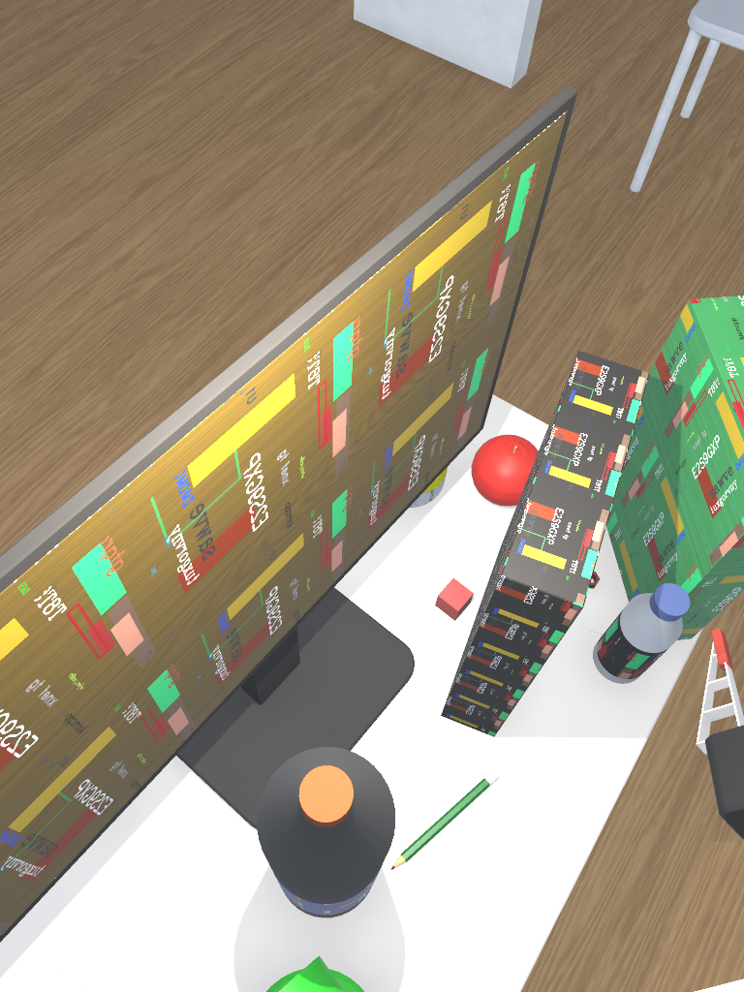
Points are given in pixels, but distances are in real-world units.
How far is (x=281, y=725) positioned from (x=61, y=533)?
48.3cm

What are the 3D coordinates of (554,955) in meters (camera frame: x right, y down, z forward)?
(0.286, 0.721, 1.298)

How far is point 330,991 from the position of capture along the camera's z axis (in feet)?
1.86

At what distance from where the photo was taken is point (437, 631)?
837 millimetres

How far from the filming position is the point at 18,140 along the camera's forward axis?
2203mm

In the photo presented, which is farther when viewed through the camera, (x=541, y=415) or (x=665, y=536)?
(x=541, y=415)

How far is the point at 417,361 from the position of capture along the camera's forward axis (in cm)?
54.3

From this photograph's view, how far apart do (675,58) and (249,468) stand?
266.6 centimetres

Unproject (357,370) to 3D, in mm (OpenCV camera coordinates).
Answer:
(-8, -72, 475)

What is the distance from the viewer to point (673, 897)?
1348 mm

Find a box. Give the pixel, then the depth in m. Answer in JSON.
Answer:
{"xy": [548, 542], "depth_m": 0.531}

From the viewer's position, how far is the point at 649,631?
2.363ft

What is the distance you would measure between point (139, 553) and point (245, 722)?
419 millimetres

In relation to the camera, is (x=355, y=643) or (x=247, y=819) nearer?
(x=247, y=819)

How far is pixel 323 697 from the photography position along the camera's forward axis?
78.8 cm

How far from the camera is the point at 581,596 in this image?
1.682ft

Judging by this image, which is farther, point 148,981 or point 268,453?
point 148,981

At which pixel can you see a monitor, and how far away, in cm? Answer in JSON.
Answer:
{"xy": [257, 533], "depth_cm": 49.8}

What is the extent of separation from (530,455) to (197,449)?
0.55 meters
